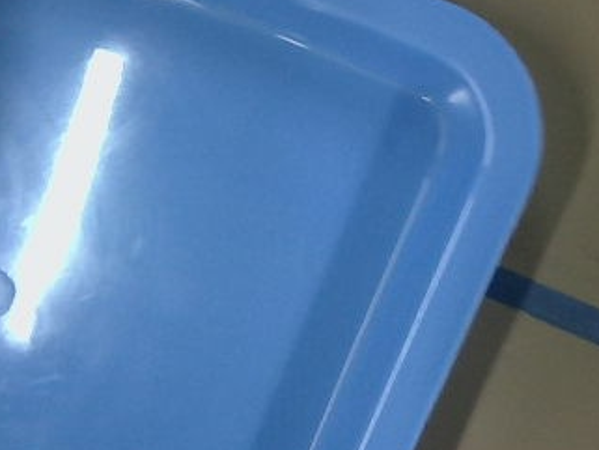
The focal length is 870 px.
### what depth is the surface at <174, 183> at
around 27.5 centimeters

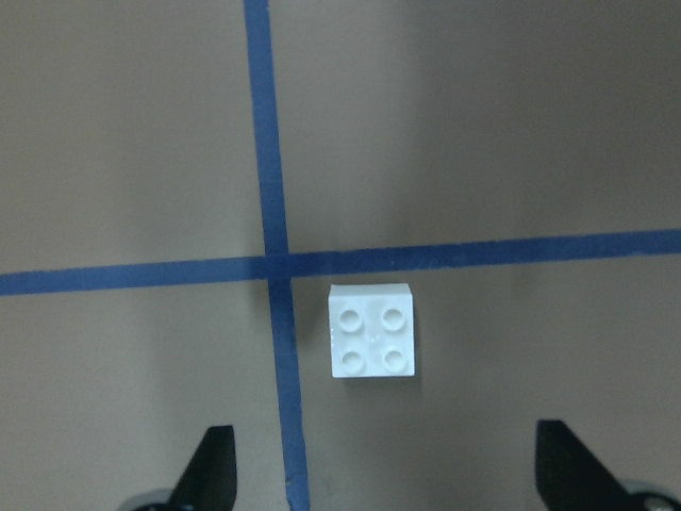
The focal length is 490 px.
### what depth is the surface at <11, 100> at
around 20.3 centimeters

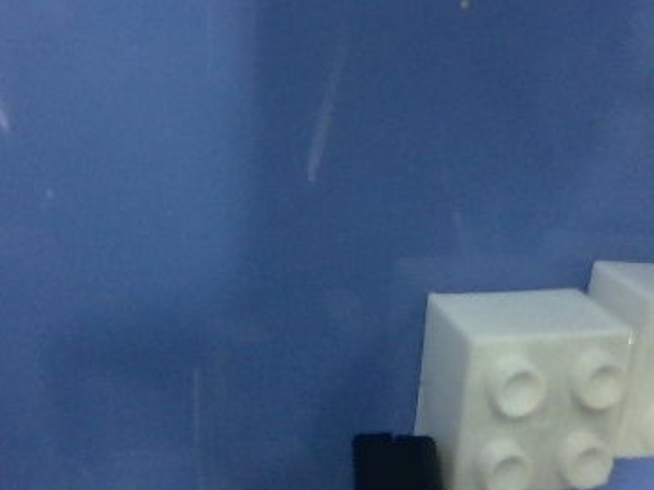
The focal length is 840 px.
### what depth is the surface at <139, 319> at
around 14.6 centimeters

